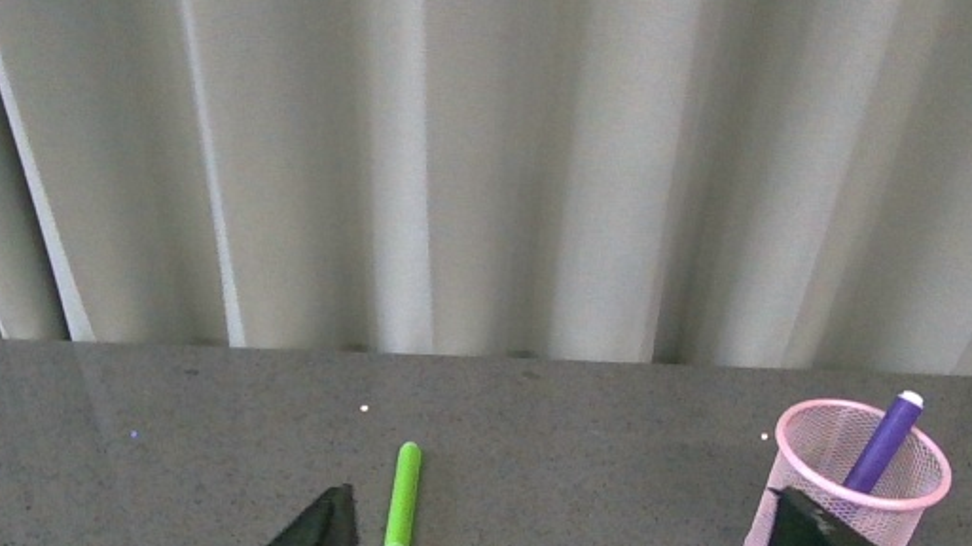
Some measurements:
is the purple pen located at <900, 414> left of the jaws no
Forward distance along the gripper's pointing direction, fingertips to the purple pen located at <900, 414>? I need it in centimetres. Roughly is fine. 27
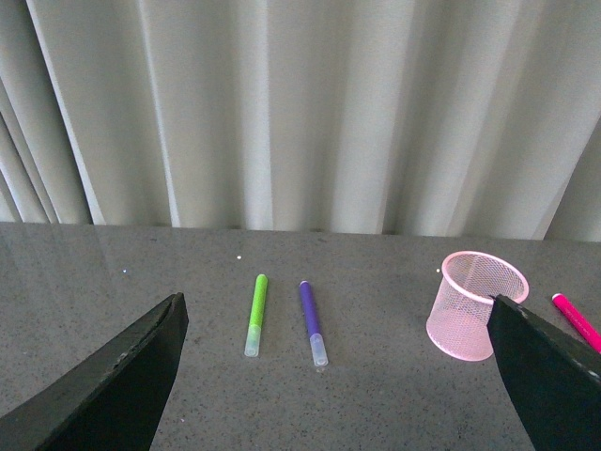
Forward distance along the gripper's pointing direction, fingertips to the purple pen located at <317, 348>? I need it in centimetres. Roughly is fine. 23
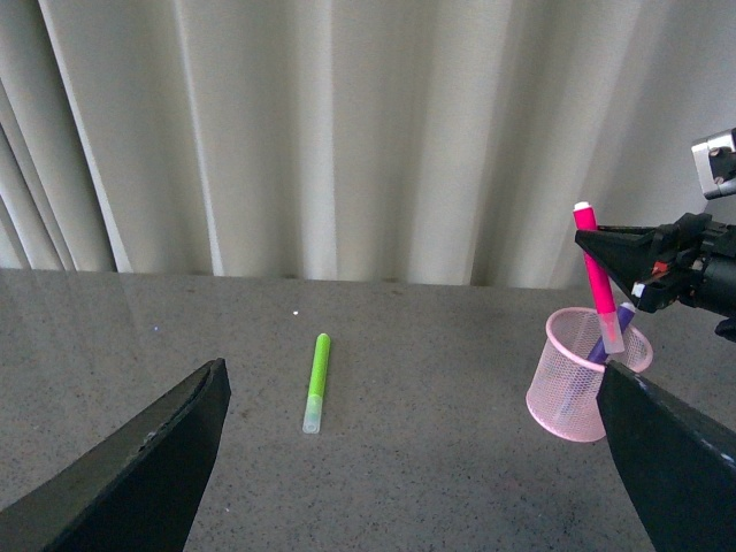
Forward distance along the gripper's pointing direction, fingertips to the pink pen located at <583, 213>? I need it in centimetres. Roughly is fine. 24
